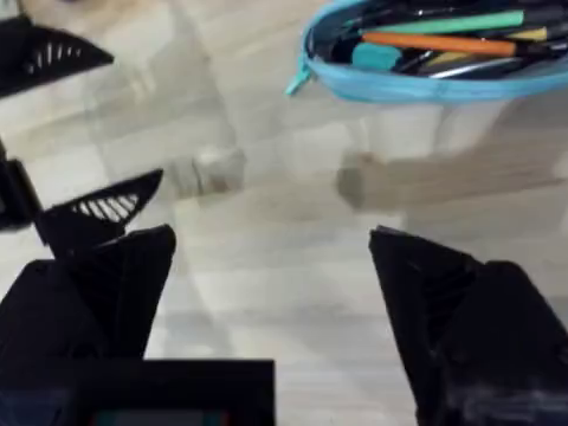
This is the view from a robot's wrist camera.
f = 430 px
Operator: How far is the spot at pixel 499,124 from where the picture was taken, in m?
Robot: It's roughly 0.369 m from the lens.
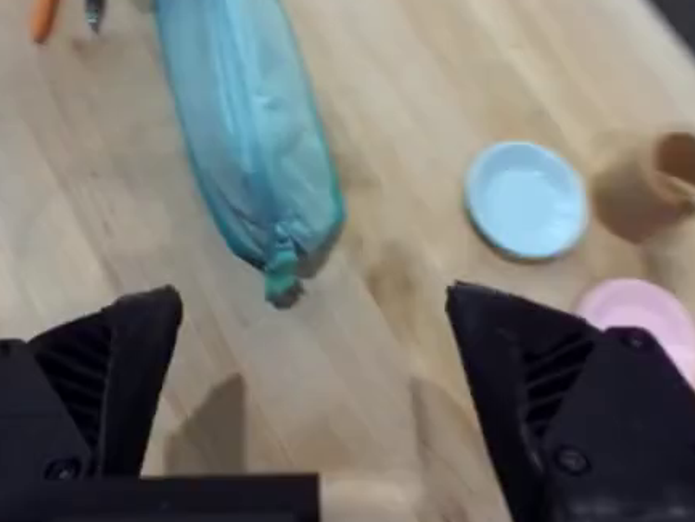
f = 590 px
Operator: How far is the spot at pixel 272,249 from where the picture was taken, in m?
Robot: It's roughly 0.310 m from the lens.
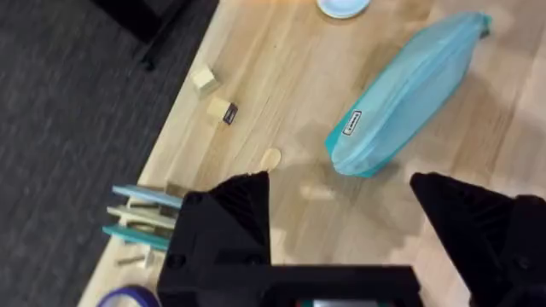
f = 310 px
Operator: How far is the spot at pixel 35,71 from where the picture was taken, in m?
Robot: It's roughly 1.739 m from the lens.
